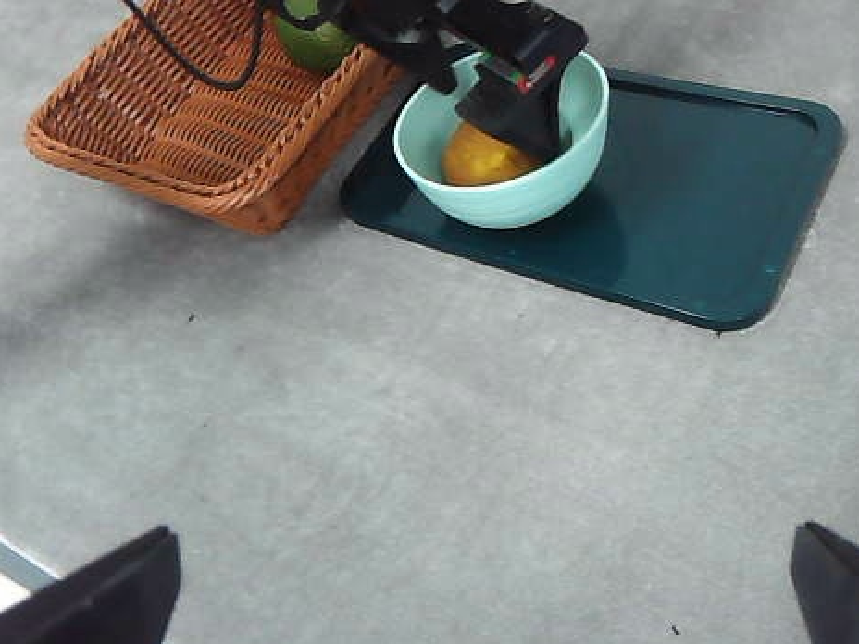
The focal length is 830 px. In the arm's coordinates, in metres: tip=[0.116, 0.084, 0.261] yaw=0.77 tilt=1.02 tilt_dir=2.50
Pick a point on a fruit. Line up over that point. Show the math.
Fruit: at (476, 160)
Where the gripper would land: below the image
Gap right in the image ≈ -0.053 m
Gap up in the image ≈ 0.303 m
Image right, in the arm's axes = (cos(yaw), sin(yaw)) = (cos(0.77), sin(0.77)) = (0.718, 0.696)
Image up, in the arm's axes = (-sin(yaw), cos(yaw)) = (-0.696, 0.718)
Move = gap right × image right + gap up × image up = -0.053 × (0.718, 0.696) + 0.303 × (-0.696, 0.718) = (-0.249, 0.181) m
Target = tip + move = (0.116, 0.084) + (-0.249, 0.181) = (-0.133, 0.265) m
Length of the move = √((-0.249)² + 0.181²) = 0.308 m
Lined up before the move (within 0.02 m)? 0.308 ≥ 0.02, so no
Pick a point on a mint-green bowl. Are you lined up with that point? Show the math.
Mint-green bowl: at (534, 197)
Where the gripper would land: below the image
Gap right in the image ≈ -0.022 m
Gap up in the image ≈ 0.266 m
Image right, in the arm's axes = (cos(yaw), sin(yaw)) = (cos(0.77), sin(0.77)) = (0.718, 0.696)
Image up, in the arm's axes = (-sin(yaw), cos(yaw)) = (-0.696, 0.718)
Move = gap right × image right + gap up × image up = -0.022 × (0.718, 0.696) + 0.266 × (-0.696, 0.718) = (-0.201, 0.176) m
Target = tip + move = (0.116, 0.084) + (-0.201, 0.176) = (-0.085, 0.260) m
Length of the move = √((-0.201)² + 0.176²) = 0.267 m
Lined up (within 0.02 m)? 0.267 ≥ 0.02, so no
